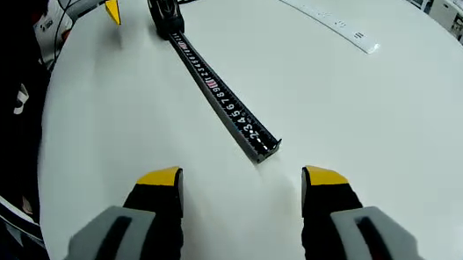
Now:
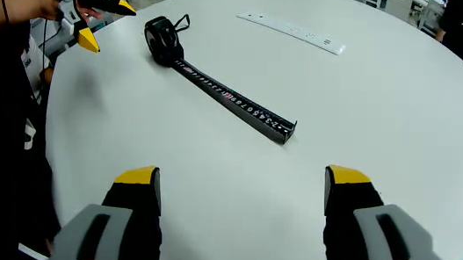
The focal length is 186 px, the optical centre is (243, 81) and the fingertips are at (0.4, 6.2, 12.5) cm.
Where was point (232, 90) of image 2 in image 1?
[218, 77]
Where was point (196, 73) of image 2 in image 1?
[189, 50]
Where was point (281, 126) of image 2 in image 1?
[261, 139]
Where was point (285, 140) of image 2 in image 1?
[261, 160]
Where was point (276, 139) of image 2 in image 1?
[251, 155]
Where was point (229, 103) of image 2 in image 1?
[210, 93]
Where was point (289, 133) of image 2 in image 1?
[269, 151]
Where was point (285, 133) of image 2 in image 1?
[263, 151]
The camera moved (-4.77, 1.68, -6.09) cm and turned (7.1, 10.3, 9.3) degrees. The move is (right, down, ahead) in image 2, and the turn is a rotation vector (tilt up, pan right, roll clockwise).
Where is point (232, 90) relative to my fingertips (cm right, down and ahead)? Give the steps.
In image 1: (218, 77)
Lens distortion: small
Corrected for the turn = (218, 77) rotated by (-7.1, -10.3, -9.3) degrees = (184, 108)
Parallax in x = 184 - 232 = -48 px
Pixels from centre = 184 - 243 = -59 px
Depth = (focal length * move right - pixels from centre * move ahead) / parallax = (186 * (-4.77) - (-59) * (-6.09)) / (-48) = (-887.22 - 359.31) / (-48) = -1246.53 / (-48) = 26.0 cm
Right of the camera = (x - centre x) * depth / focal length = (232 - 243) * 26.0 / 186 = -1.5 cm
Down from the camera = (y - centre y) * depth / focal length = (90 - 81) * 26.0 / 186 = 1.3 cm
Offset = (right, down, depth) - fingertips = (-1.5, 1.3, 26.0) - (0.4, 6.2, 12.5) = (-1.9, -4.9, 13.5) cm
Between the fingers? no
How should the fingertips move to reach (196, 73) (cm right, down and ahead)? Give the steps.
In image 1: (189, 50)
Lens distortion: small
Corrected for the turn = (189, 50) rotated by (-7.1, -10.3, -9.3) degrees = (148, 84)
Parallax in x = 148 - 196 = -48 px
Pixels from centre = 148 - 243 = -95 px
Depth = (focal length * move right - pixels from centre * move ahead) / parallax = (186 * (-4.77) - (-95) * (-6.09)) / (-48) = (-887.22 - 578.55) / (-48) = -1465.77 / (-48) = 30.5 cm
Right of the camera ~ -8.0 cm
Down from the camera ~ -1.4 cm
Offset = (right, down, depth) - fingertips = (-8.0, -1.4, 30.5) - (0.4, 6.2, 12.5) = (-8.4, -7.6, 18.0) cm
Between the fingers? no
